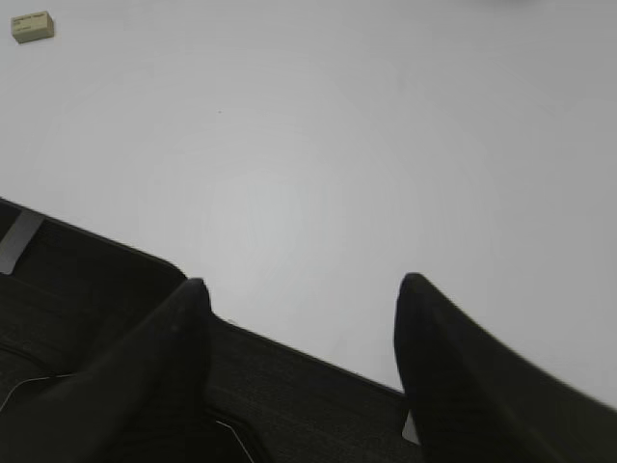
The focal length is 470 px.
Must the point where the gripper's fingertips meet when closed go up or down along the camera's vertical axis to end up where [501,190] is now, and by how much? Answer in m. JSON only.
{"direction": "up", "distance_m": 0.043}

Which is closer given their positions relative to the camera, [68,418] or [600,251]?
[68,418]

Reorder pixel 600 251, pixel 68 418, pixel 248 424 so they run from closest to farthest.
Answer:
pixel 68 418
pixel 600 251
pixel 248 424

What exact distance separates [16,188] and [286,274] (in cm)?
21.4

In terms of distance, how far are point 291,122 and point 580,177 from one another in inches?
8.75

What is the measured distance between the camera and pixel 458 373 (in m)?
0.081

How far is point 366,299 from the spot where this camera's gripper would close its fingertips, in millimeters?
202

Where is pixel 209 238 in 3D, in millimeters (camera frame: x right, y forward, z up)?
(-72, 337, -18)

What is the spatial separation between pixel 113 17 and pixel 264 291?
0.292 metres

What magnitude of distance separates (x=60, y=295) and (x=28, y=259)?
0.118m

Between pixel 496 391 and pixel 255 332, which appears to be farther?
pixel 255 332

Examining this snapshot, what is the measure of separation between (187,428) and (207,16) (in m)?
0.403

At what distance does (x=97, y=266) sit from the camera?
1042 millimetres

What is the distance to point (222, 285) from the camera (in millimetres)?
323

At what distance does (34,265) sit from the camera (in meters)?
1.045

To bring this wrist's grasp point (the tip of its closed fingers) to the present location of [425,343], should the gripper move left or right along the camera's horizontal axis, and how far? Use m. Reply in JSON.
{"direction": "right", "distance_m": 0.025}

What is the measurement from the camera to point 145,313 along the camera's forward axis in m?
0.998

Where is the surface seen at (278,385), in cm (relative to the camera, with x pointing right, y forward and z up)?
(-6.5, 95.4, -34.5)

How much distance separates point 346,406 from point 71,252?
0.679 meters

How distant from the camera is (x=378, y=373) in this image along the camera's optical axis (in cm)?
29.7

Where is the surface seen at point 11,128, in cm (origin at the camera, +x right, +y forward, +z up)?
(-23.8, 37.9, 6.8)

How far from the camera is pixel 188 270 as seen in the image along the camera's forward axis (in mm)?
328

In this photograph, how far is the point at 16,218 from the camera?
42.24 inches

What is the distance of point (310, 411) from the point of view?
3.067 feet

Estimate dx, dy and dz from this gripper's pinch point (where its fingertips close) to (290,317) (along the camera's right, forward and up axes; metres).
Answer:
(-0.012, 0.192, -0.043)

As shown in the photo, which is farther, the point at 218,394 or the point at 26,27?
the point at 218,394

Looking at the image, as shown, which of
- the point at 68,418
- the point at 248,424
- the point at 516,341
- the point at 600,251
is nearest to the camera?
the point at 68,418
